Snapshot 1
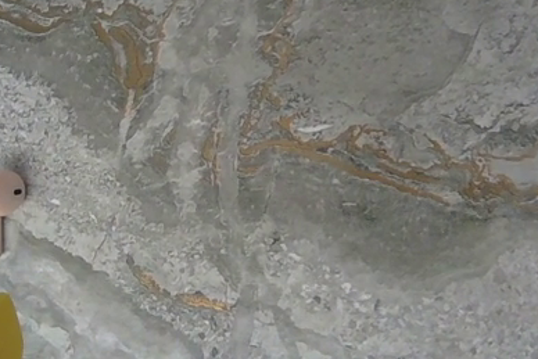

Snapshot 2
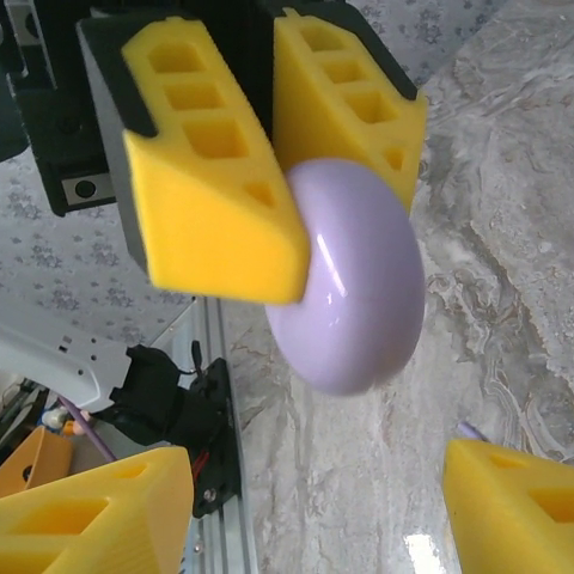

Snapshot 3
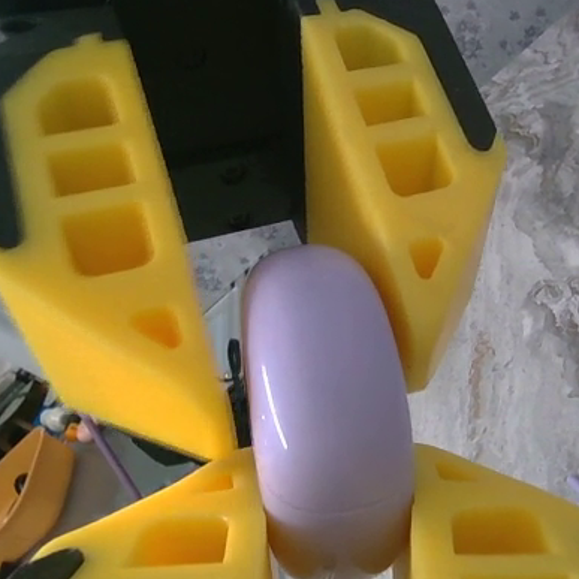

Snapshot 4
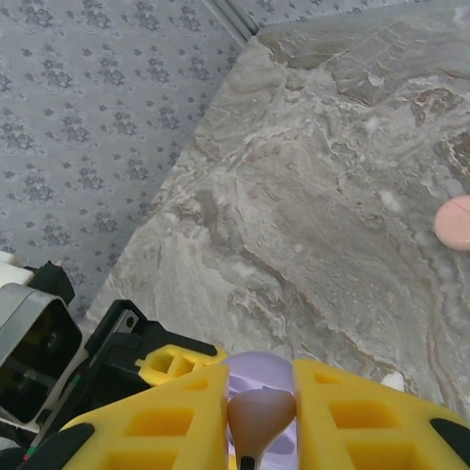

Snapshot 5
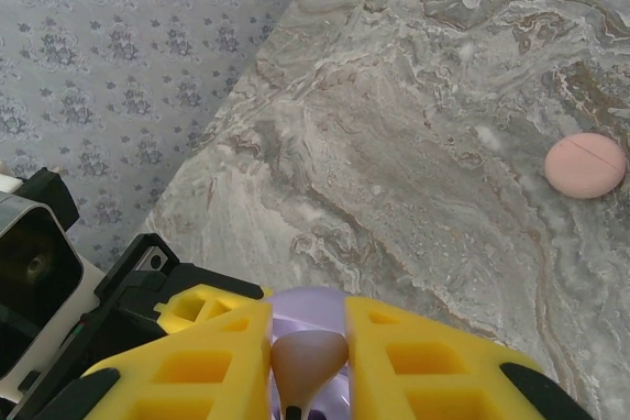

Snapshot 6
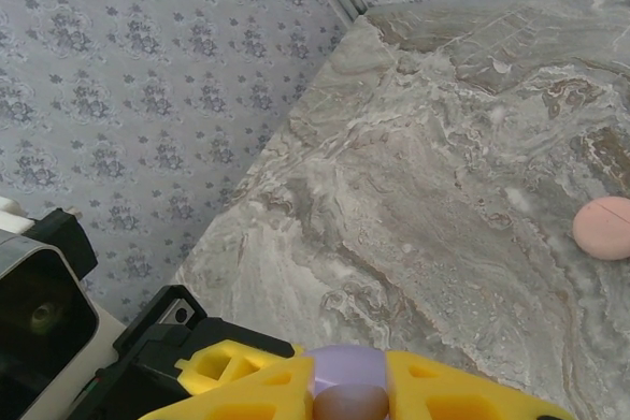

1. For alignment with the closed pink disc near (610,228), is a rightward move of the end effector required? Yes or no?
yes
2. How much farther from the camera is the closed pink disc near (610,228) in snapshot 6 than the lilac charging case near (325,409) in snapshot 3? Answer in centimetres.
23.5
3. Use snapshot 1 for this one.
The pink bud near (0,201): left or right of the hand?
left
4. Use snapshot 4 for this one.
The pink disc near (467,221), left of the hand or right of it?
right
